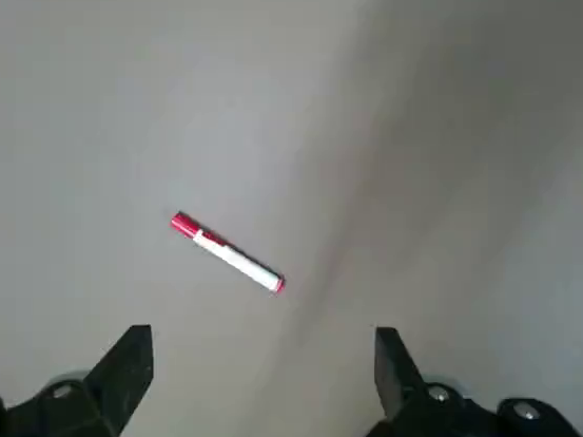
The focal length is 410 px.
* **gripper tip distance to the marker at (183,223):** 30 cm.
